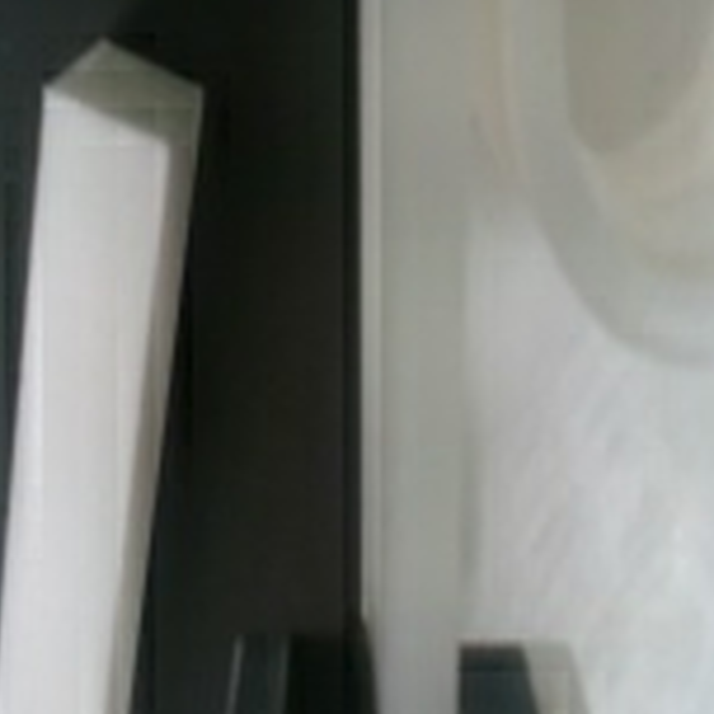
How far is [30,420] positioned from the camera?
0.425 feet

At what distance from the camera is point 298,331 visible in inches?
6.25

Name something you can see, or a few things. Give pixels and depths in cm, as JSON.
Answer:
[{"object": "long white bar", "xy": [77, 429], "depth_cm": 13.0}]

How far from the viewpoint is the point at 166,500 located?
0.544 ft

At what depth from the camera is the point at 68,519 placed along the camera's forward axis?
0.435ft

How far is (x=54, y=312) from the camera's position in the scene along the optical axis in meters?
0.126

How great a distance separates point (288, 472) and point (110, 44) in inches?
2.47

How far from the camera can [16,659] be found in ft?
0.449

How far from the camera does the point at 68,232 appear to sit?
12.4cm

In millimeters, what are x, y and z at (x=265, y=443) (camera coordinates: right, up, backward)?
(-20, -11, -164)

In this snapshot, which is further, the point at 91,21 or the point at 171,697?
the point at 171,697

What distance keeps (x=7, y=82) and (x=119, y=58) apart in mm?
25

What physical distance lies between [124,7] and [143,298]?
3.9 centimetres

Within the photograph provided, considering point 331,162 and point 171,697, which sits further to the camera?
point 171,697

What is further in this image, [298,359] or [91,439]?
[298,359]

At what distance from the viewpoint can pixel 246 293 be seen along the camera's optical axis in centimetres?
15.7

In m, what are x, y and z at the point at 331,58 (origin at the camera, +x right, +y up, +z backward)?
(-0.005, 0.034, -0.147)
